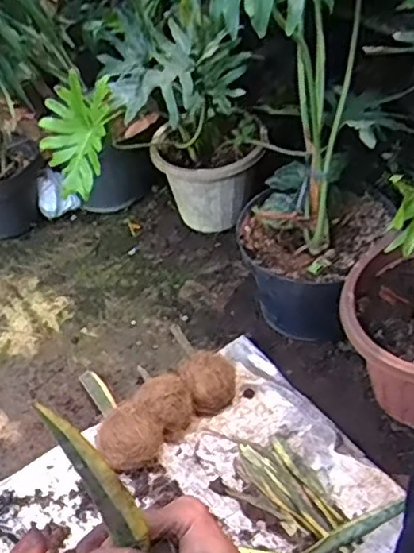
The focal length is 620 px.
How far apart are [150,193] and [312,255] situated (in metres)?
0.554

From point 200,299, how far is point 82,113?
415mm

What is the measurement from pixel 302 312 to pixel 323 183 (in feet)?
0.715

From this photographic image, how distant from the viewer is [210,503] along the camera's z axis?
37.05 inches

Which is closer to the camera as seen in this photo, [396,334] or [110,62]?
[396,334]

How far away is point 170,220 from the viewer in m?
1.497

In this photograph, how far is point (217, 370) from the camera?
1.042 metres

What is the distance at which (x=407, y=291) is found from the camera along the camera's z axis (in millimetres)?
1038

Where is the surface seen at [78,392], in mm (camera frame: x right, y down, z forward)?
(-239, 216, 1125)

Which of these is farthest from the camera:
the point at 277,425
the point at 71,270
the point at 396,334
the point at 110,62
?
the point at 71,270

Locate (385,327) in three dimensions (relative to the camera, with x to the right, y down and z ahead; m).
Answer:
(0.265, 0.081, 0.950)

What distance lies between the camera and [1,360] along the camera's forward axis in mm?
1201

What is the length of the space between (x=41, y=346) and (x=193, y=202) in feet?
1.455

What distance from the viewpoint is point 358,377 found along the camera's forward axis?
1.130 metres

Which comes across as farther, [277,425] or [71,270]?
[71,270]

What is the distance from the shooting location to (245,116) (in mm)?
1348

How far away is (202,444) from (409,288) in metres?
0.417

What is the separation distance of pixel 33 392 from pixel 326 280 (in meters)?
0.561

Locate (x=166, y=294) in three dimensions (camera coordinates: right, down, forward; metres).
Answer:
(-0.086, 0.043, 1.306)

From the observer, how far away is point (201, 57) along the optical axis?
43.47 inches

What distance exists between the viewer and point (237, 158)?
1.339 meters

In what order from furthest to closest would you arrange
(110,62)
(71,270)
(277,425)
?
1. (71,270)
2. (110,62)
3. (277,425)
